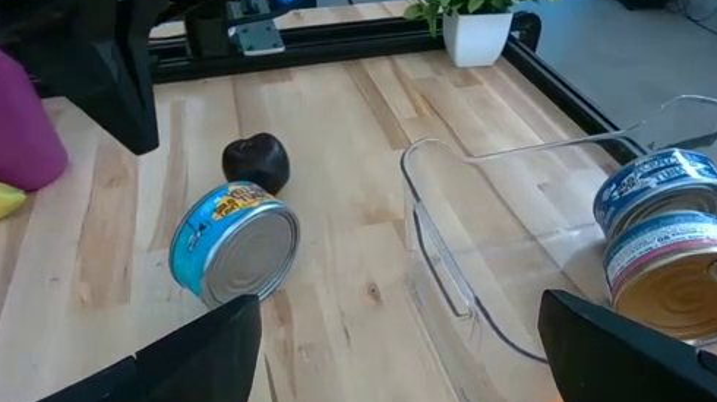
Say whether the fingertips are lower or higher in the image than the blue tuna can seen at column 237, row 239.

In the image, the fingertips appear lower than the blue tuna can seen at column 237, row 239.

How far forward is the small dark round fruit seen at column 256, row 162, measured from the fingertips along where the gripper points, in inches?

11.3 inches from the fingertips.

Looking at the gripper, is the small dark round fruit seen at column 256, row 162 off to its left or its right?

It's left for the small dark round fruit seen at column 256, row 162.

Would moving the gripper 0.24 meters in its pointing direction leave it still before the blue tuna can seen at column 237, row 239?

no

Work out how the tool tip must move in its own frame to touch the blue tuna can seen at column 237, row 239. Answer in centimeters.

The fingertips will meet the blue tuna can seen at column 237, row 239 after a gripper-frame move of 8.8 centimeters left, 4.6 centimeters down and 17.2 centimeters forward.

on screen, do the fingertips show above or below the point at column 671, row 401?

In the photo, the fingertips are above the point at column 671, row 401.

